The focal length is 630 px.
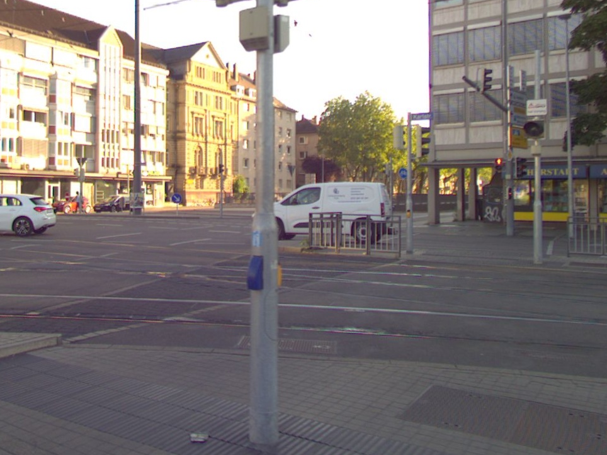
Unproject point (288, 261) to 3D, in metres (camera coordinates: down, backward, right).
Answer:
(0.76, -14.96, -0.39)

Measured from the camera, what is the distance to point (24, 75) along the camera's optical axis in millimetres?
54535

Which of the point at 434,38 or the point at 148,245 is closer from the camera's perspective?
the point at 148,245

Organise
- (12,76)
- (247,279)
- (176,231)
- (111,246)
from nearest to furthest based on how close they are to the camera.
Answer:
(247,279) < (111,246) < (176,231) < (12,76)

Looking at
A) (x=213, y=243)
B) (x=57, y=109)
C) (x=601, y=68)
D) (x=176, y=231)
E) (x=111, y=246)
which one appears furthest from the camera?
(x=57, y=109)

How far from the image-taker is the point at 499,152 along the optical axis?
32774 mm

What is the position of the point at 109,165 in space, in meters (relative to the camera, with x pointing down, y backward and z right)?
(-6.35, -64.90, -20.82)

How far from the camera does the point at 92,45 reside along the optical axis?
208 ft

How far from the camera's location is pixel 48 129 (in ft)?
190

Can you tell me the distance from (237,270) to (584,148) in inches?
927

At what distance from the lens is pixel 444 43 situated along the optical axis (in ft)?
111

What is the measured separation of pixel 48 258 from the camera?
13.8 metres

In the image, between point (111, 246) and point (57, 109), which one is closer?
point (111, 246)

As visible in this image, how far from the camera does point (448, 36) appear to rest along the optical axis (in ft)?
111

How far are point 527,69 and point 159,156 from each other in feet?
167

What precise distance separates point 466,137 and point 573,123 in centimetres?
472

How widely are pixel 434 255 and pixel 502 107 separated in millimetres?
12238

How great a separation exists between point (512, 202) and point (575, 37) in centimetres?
820

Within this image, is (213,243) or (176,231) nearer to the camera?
(213,243)

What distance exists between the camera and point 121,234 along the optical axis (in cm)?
2267

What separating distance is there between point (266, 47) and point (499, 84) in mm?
31418

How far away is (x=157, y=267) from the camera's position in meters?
12.8

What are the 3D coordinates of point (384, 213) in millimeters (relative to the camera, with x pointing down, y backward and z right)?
(-429, -19063, 2253)
